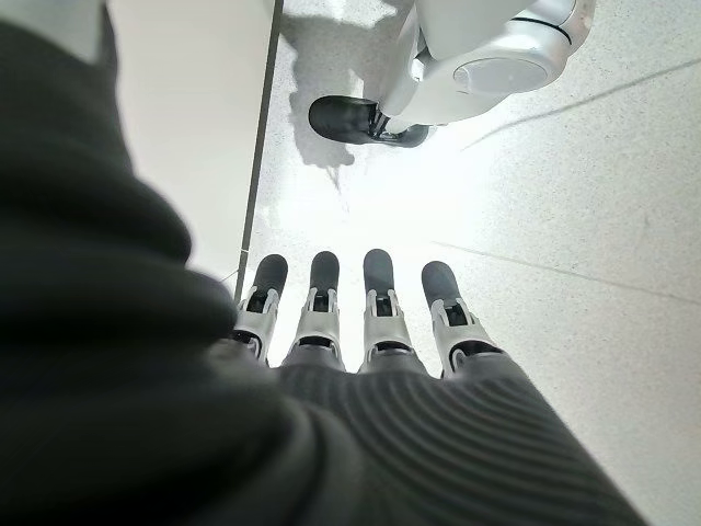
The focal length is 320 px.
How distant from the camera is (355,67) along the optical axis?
1.613 feet

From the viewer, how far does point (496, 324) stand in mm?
546

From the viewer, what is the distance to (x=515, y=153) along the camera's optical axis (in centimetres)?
49.5

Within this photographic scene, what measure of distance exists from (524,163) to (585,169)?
8.9 cm

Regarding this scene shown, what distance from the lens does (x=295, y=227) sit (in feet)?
1.816

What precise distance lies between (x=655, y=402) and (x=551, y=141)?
0.462 m

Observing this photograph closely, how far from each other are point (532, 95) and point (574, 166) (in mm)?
122

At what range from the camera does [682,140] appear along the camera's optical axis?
0.461 metres

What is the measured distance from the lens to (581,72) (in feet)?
1.524

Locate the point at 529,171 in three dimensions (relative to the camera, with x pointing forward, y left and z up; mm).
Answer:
(497, -316, 143)

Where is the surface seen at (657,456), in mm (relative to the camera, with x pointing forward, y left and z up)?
(536, -574, -327)

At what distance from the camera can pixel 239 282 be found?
0.564 metres

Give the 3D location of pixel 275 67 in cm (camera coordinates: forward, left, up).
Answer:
(50.2, 7.2, 30.5)

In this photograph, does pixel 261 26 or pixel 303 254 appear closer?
pixel 261 26

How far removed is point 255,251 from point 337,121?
249mm

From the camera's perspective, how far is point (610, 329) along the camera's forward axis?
0.518m

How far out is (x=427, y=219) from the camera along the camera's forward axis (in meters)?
0.528

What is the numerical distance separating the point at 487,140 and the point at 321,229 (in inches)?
11.40

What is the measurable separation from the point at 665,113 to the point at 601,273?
0.246m
